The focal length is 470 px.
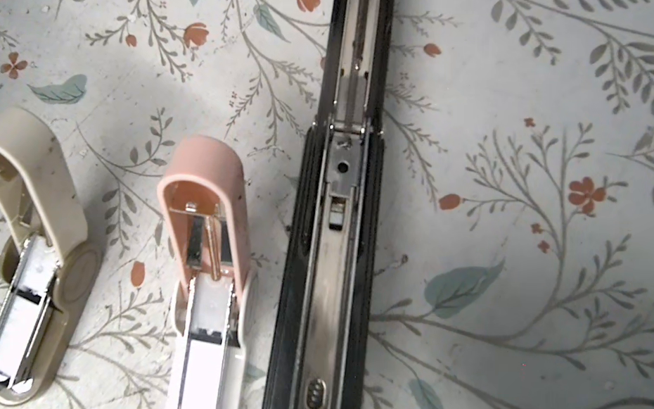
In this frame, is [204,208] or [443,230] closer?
[204,208]

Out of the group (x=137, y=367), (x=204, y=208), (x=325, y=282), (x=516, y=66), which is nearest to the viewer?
(x=204, y=208)

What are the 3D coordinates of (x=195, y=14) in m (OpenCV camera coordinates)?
(-0.062, -0.082, 0.209)

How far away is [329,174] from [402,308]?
0.191 feet

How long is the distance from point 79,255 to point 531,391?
0.565 feet

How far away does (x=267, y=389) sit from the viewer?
6.86 inches

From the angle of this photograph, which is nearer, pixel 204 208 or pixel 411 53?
pixel 204 208

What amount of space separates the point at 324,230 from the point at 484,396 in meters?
0.08

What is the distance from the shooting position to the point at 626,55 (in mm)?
206

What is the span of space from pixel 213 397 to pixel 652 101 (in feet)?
0.66

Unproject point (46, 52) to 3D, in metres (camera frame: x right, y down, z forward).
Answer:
(-0.132, -0.067, 0.205)

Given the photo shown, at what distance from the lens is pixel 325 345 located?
0.16 meters

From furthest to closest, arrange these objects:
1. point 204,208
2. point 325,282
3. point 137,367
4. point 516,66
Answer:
point 516,66 > point 137,367 > point 325,282 > point 204,208

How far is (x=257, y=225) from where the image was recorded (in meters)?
0.19

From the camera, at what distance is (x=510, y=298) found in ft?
0.62

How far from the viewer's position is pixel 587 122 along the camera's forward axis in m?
0.20

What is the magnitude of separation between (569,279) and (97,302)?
0.18 meters

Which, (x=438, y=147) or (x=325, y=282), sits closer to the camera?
(x=325, y=282)

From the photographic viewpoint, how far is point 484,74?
20.5cm

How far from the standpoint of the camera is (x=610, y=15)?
209 mm

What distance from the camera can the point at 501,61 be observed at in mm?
206

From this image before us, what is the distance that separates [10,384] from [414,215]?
0.16m

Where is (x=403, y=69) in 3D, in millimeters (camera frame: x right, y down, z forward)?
(31, -55, 205)
